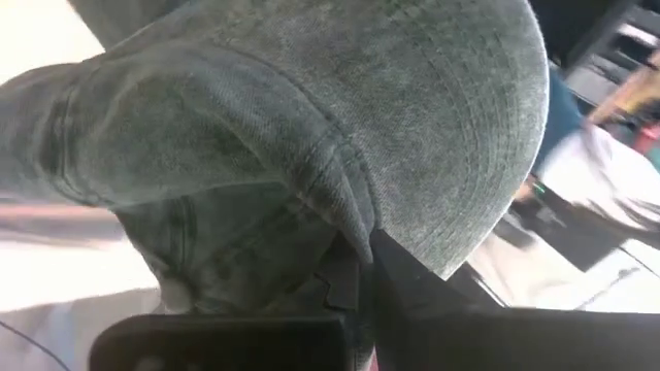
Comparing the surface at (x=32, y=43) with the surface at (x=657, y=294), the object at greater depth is the surface at (x=657, y=294).
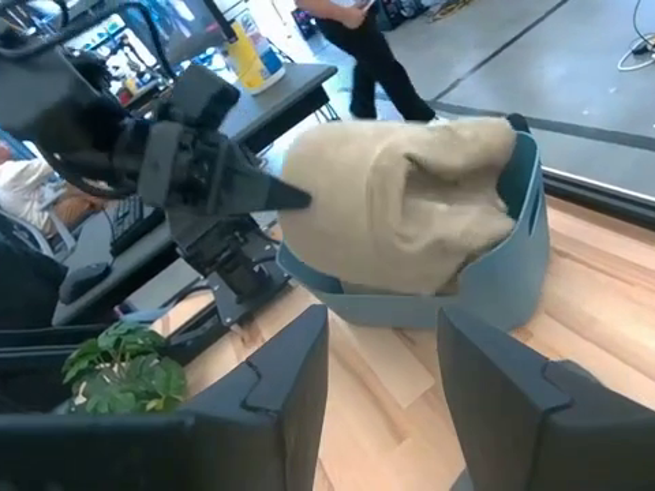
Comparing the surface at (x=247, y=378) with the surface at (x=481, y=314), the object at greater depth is the surface at (x=481, y=314).
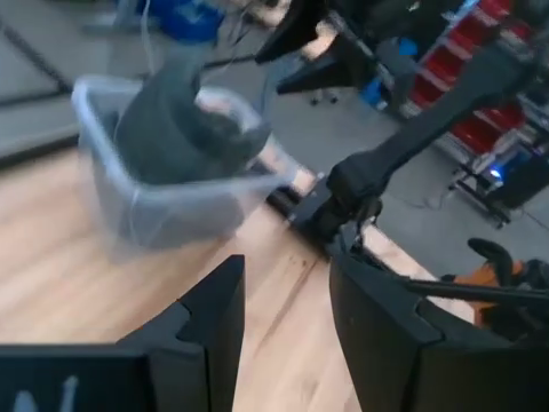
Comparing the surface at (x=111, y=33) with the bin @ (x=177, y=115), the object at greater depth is the surface at (x=111, y=33).
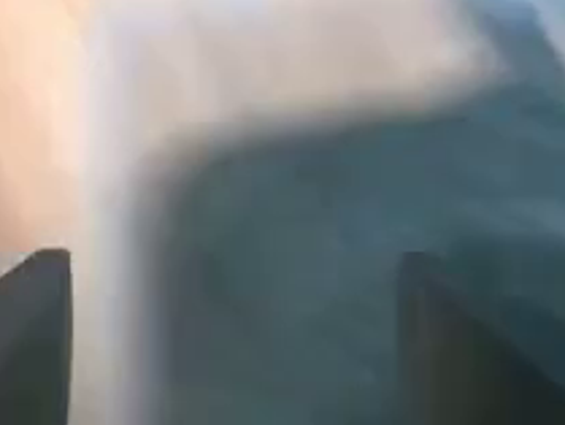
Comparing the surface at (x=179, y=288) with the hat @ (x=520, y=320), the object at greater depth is the surface at (x=179, y=288).
